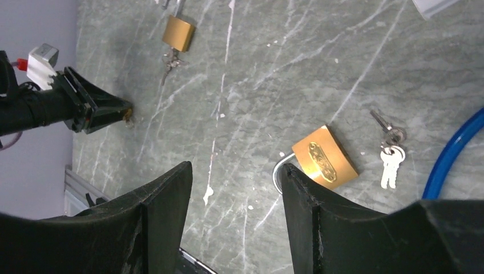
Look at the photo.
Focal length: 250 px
[request] If the gripper pulled the key located at <395, 136> sideways toward itself, which way would the key located at <395, 136> slide, right or left, from the camera's view?
A. right B. left
[reply] B. left
[request] Is it true that the key located at <395, 136> is anywhere but the left half of the image?
A. yes B. no
[reply] A. yes
[request] Does the square brass padlock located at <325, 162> come after or before the image centre in a left-to-right scan?
A. after B. before
[reply] A. after
[request] If the square brass padlock were slid sideways to the nearer side edge of the photo, which edge would it reach, right or left?
A. right B. left
[reply] A. right
